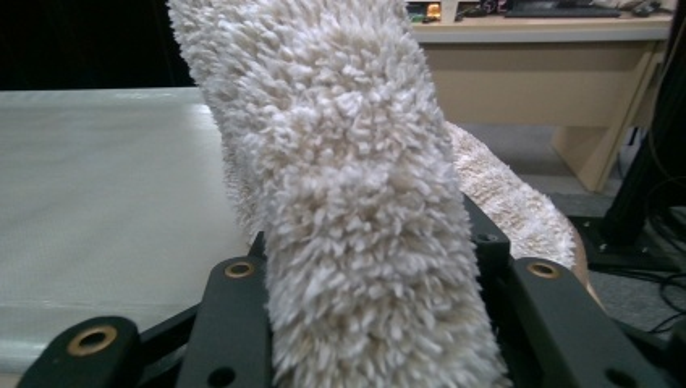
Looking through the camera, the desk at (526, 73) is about 144 cm away.
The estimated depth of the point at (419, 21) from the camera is 153 cm.
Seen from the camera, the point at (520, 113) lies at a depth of 153 cm.
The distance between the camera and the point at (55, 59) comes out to 126 cm.
